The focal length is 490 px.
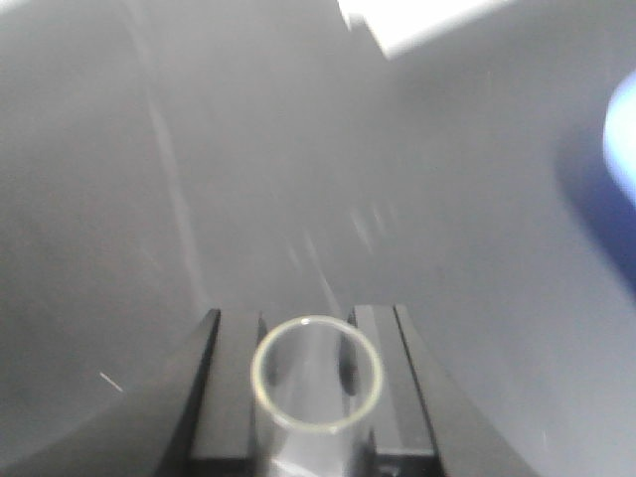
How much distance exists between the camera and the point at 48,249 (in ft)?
1.129

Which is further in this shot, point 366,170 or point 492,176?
point 366,170

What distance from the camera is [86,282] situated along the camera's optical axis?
0.322 m

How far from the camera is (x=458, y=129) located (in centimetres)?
29.7

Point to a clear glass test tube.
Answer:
[316,374]

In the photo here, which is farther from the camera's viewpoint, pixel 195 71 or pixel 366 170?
pixel 195 71

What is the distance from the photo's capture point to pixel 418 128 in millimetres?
306

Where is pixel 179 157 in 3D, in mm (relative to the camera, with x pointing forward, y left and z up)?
(352, 92, 45)

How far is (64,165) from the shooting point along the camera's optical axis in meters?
0.380

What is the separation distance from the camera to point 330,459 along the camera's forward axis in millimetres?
78

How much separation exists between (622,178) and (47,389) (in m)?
0.330

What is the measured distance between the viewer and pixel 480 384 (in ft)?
0.767

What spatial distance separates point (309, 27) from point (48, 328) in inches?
11.01

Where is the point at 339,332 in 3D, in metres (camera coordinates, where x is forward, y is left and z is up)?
(0.096, -0.006, -0.022)

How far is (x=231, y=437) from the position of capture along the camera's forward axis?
0.074 metres

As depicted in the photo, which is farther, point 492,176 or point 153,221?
point 153,221

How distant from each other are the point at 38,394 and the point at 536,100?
34.1 cm
